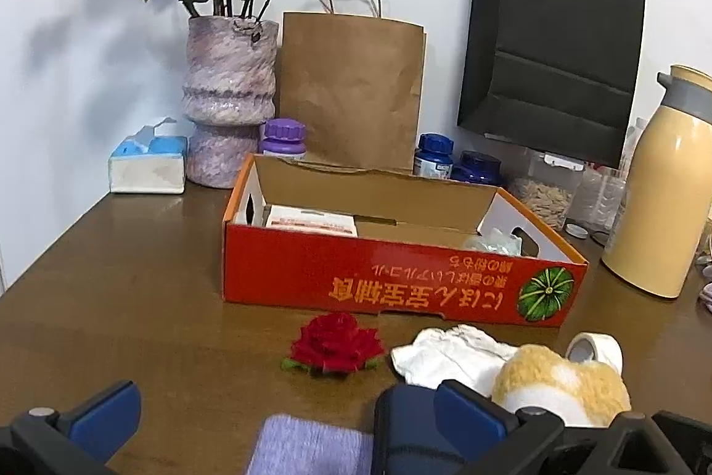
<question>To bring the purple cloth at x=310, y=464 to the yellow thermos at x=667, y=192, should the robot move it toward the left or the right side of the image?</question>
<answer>right</answer>
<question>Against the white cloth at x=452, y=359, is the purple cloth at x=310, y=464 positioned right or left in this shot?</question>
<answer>left</answer>
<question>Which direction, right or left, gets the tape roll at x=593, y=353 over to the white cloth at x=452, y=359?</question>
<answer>left</answer>
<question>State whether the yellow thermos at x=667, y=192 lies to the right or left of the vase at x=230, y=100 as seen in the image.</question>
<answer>right</answer>
